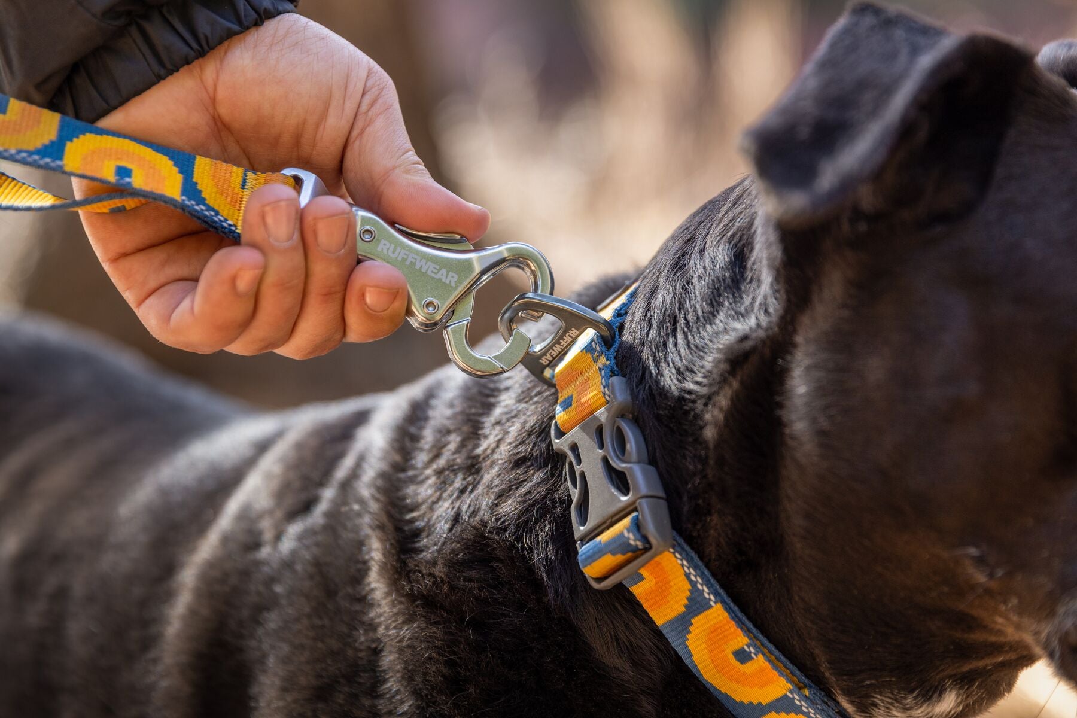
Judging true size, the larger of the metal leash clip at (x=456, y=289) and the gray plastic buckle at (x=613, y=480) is the metal leash clip.
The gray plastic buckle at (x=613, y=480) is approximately 2.7 centimetres in width.
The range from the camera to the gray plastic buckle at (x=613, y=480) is 42.4 centimetres.
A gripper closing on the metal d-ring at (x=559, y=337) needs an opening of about 3.7 centimetres.
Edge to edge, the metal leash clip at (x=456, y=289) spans 3.8 centimetres.
